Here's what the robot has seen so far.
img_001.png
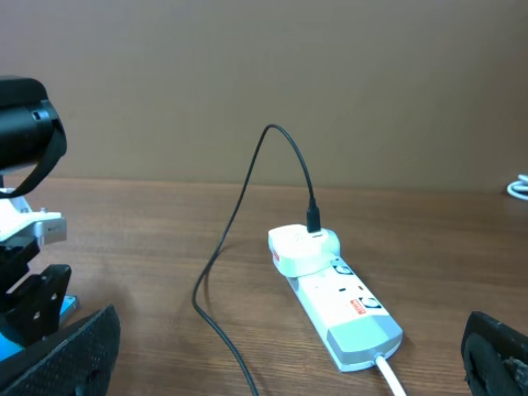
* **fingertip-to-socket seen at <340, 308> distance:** 24.7 centimeters
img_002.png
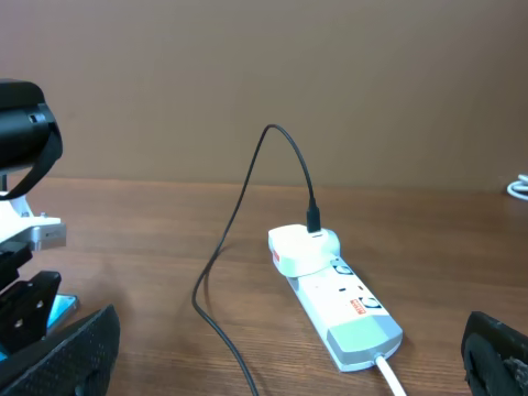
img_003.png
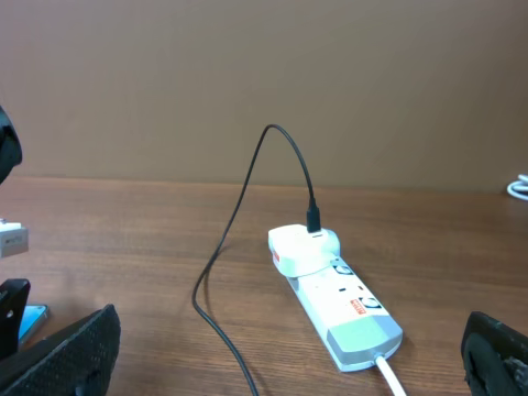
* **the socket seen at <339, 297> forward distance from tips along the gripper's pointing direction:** 20.0 centimeters
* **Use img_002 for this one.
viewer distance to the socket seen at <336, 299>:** 33.8 centimeters
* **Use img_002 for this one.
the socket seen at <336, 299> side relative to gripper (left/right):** Right
